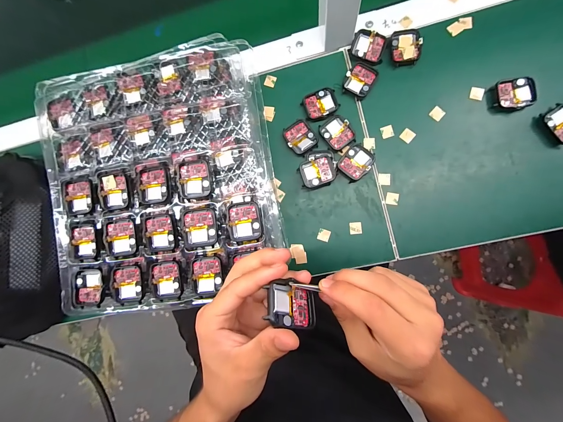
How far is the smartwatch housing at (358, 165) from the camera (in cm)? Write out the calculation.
Endpoints: (367, 149), (345, 175)
True size ≈ 4.6 cm
Apparent size = √((367 − 345)² + (175 − 149)²) = 34 px
Focal length ≈ 250 px
Depth = focal length × true size ÷ apparent size = 250 × 4.6 ÷ 34 = 33.8 cm
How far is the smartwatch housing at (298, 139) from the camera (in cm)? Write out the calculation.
Endpoints: (290, 125), (308, 150)
True size ≈ 4.3 cm
Apparent size = √((308 − 290)² + (150 − 125)²) = 31 px
Depth = focal length × true size ÷ apparent size = 250 × 4.3 ÷ 31 = 34.7 cm
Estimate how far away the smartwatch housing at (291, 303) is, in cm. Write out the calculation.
Endpoints: (264, 287), (318, 287)
True size ≈ 4.3 cm
Apparent size = 318 − 264 = 54 px
Depth = focal length × true size ÷ apparent size = 250 × 4.3 ÷ 54 = 19.9 cm
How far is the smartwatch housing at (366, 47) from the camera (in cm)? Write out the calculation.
Endpoints: (352, 40), (383, 50)
True size ≈ 4.4 cm
Apparent size = √((383 − 352)² + (50 − 40)²) = 33 px
Depth = focal length × true size ÷ apparent size = 250 × 4.4 ÷ 33 = 33.3 cm
